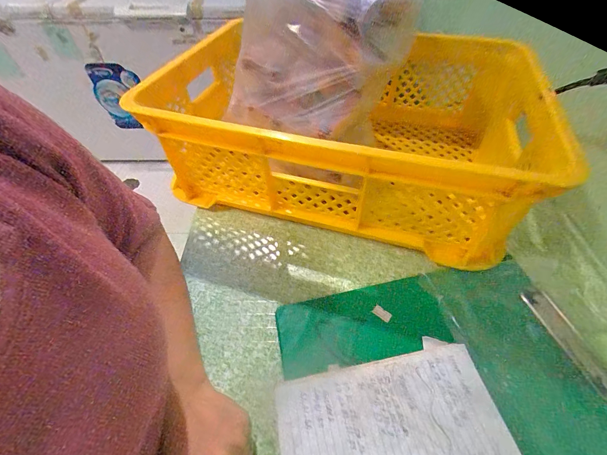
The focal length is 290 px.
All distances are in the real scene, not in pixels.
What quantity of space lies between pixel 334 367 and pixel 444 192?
0.735 ft

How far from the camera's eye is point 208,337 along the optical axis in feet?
1.135

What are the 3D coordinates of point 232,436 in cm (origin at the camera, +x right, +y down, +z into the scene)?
(-5.9, 17.5, 24.6)

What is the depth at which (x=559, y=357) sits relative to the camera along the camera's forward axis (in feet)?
1.007

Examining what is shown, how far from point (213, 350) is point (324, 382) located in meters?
0.132

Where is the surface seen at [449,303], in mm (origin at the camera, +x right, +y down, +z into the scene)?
(171, 89, 339)

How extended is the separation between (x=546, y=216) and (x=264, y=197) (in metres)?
0.455

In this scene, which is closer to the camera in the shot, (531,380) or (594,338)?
(531,380)

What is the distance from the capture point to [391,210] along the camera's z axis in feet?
1.196

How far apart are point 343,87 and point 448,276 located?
27.3cm

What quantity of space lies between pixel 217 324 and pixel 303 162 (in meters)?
0.222

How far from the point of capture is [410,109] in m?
0.648

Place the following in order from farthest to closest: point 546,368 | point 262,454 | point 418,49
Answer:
point 418,49, point 546,368, point 262,454

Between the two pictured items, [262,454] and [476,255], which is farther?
[476,255]

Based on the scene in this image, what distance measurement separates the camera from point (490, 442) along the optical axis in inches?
10.08

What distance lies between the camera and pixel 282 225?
1.500 feet

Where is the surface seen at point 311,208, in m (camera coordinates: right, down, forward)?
(0.012, -0.027, 0.414)

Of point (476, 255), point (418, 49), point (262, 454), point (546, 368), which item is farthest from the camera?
point (418, 49)

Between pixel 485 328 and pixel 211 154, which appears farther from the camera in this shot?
pixel 211 154

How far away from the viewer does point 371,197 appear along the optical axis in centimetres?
35.8

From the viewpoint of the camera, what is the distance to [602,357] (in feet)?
1.028

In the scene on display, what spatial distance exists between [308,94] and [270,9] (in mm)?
141

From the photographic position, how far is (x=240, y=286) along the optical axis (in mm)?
388
